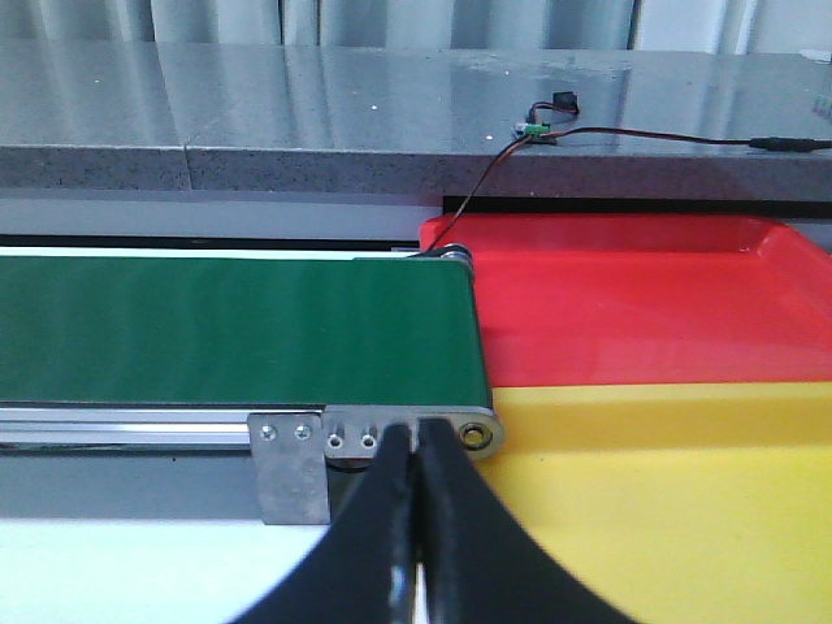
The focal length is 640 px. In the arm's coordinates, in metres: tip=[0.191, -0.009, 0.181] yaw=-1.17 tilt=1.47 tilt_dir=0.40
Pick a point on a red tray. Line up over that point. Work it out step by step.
Red tray: pixel (590, 298)
Where the gripper would land: below the image
Gap right in the image: about 0.138 m
Gap up in the image: about 0.376 m
Image right, in the arm's axes = (cos(yaw), sin(yaw)) = (cos(-1.17), sin(-1.17)) = (0.390, -0.921)
Image up, in the arm's axes = (-sin(yaw), cos(yaw)) = (0.921, 0.390)
Move = gap right * image right + gap up * image up = 0.138 * (0.390, -0.921) + 0.376 * (0.921, 0.390) = (0.400, 0.020) m
New position = tip + move = (0.191, -0.009) + (0.400, 0.020) = (0.591, 0.011) m
Length of the move = sqrt(0.400^2 + 0.020^2) = 0.400 m
Lined up already (within 0.02 m)? 0.400 >= 0.02, so no
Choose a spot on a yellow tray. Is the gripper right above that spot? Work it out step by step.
Yellow tray: pixel (680, 497)
Where the gripper would land: below the image
Gap right in the image: about 0.131 m
Gap up in the image: about 0.162 m
Image right, in the arm's axes = (cos(yaw), sin(yaw)) = (cos(-1.17), sin(-1.17)) = (0.390, -0.921)
Image up, in the arm's axes = (-sin(yaw), cos(yaw)) = (0.921, 0.390)
Move = gap right * image right + gap up * image up = 0.131 * (0.390, -0.921) + 0.162 * (0.921, 0.390) = (0.200, -0.057) m
New position = tip + move = (0.191, -0.009) + (0.200, -0.057) = (0.391, -0.066) m
Length of the move = sqrt(0.200^2 + (-0.057)^2) = 0.208 m
Lined up (within 0.02 m)? 0.208 >= 0.02, so no
